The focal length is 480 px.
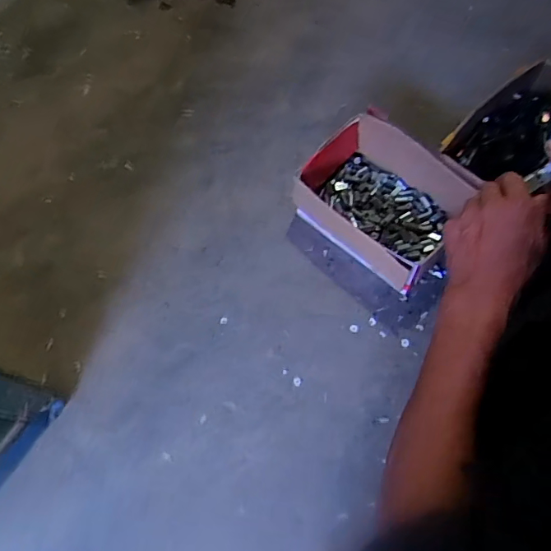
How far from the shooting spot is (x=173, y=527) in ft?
3.387

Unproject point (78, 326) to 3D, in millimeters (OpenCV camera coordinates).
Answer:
(-494, 129, 1216)

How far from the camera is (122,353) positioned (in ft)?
3.956

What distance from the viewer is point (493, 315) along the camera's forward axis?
43.2cm

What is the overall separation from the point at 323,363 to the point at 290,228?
1.196 ft

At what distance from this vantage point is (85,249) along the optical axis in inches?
50.20

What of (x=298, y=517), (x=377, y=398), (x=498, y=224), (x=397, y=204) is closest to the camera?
(x=498, y=224)

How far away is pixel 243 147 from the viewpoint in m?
1.442

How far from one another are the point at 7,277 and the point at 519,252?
1280 millimetres

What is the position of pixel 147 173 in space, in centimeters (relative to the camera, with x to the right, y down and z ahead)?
(-36.3, -29.1, 137.6)

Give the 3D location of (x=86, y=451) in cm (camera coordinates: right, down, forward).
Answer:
(-43.4, 40.4, 111.4)

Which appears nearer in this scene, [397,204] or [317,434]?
[317,434]

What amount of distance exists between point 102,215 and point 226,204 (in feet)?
1.110

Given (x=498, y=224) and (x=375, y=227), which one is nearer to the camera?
(x=498, y=224)

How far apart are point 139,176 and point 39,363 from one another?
22.12 inches

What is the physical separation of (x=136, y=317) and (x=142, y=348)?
3.23 inches

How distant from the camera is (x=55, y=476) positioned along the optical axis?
43.14 inches

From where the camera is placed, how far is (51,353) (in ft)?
3.872

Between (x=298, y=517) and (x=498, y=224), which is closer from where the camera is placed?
(x=498, y=224)

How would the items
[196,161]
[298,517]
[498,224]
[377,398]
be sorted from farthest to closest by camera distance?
1. [196,161]
2. [377,398]
3. [298,517]
4. [498,224]

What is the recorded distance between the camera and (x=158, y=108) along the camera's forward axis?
4.826 ft

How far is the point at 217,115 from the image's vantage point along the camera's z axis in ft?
4.745

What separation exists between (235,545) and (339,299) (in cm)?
59.1
